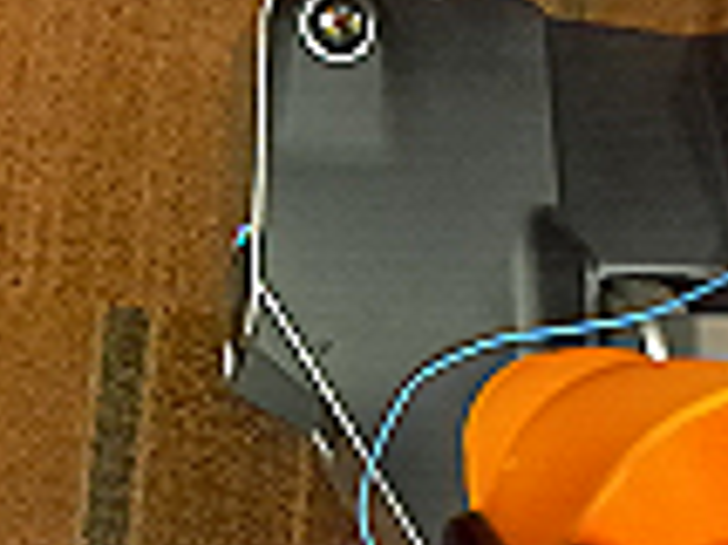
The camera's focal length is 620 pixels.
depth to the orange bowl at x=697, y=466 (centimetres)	18.1
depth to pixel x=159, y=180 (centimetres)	70.0
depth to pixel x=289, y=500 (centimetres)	70.5
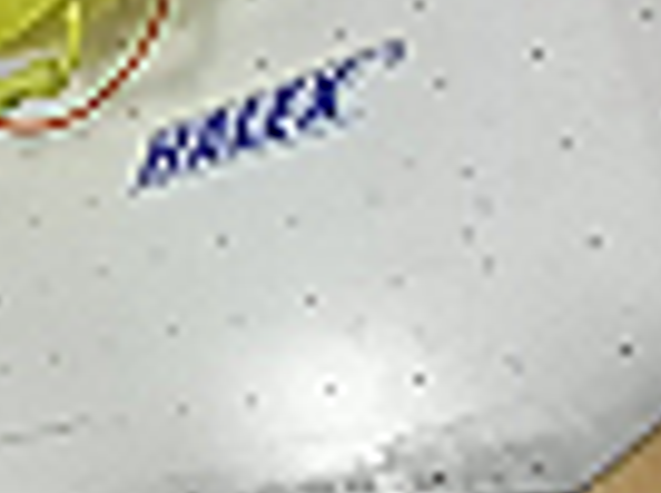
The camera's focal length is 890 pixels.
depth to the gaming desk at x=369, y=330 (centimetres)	26.2
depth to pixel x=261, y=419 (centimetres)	27.5
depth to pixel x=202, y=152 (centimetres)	28.7
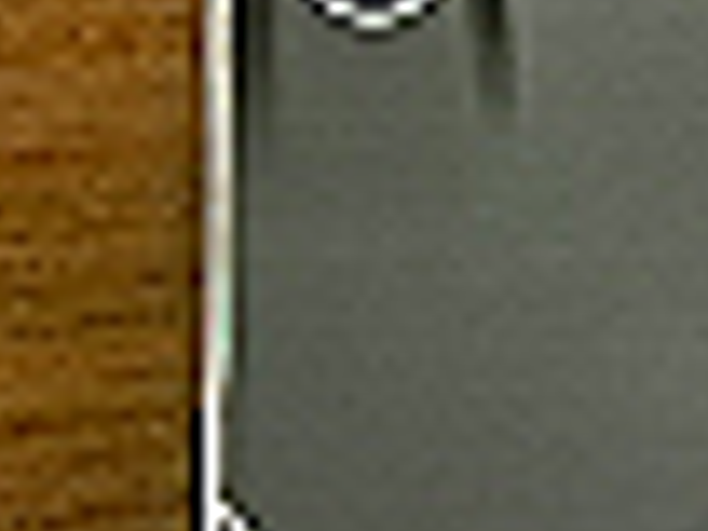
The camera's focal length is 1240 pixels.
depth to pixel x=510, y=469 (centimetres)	42.0
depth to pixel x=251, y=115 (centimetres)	45.3
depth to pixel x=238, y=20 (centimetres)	46.1
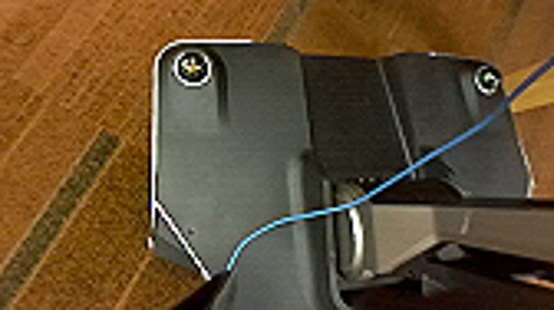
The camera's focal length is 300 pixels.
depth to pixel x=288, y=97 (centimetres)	46.7
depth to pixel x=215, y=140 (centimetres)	43.2
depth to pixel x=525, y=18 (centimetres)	101.7
